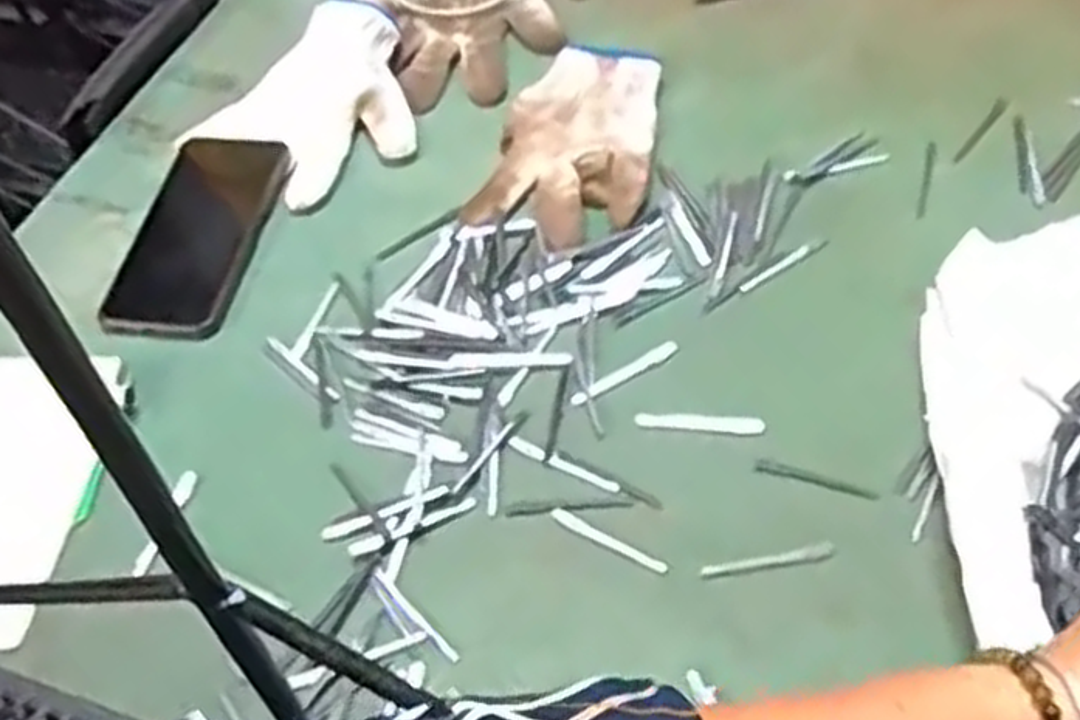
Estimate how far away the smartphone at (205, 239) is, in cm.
71.6
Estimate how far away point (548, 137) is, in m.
0.72
